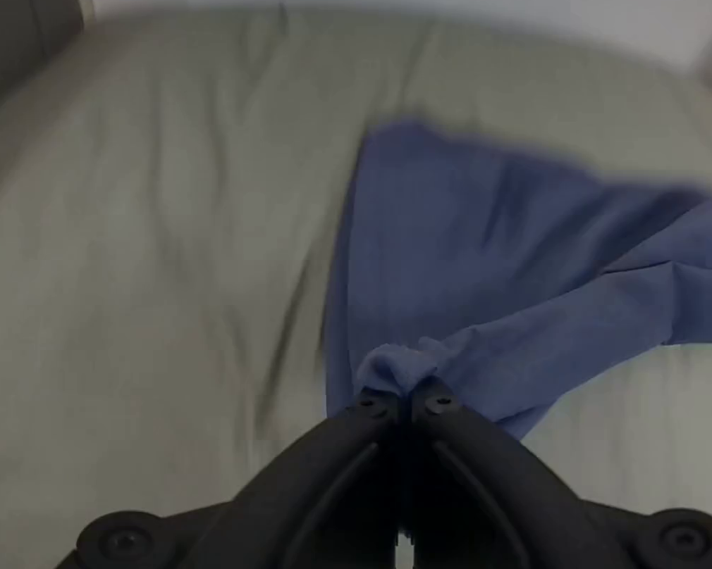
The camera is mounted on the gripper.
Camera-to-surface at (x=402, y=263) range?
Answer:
Approx. 27.7 cm
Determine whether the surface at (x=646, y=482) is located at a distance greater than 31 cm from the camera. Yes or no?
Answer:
No
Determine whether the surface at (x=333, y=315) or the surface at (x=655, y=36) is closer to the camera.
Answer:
The surface at (x=333, y=315)
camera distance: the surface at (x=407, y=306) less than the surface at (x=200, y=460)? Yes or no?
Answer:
No
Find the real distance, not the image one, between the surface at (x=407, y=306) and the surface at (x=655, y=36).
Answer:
Approx. 87.7 cm
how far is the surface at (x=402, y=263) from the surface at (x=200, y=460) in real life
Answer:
Approx. 18.1 cm
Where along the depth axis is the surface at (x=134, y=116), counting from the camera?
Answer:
Approx. 36.6 cm
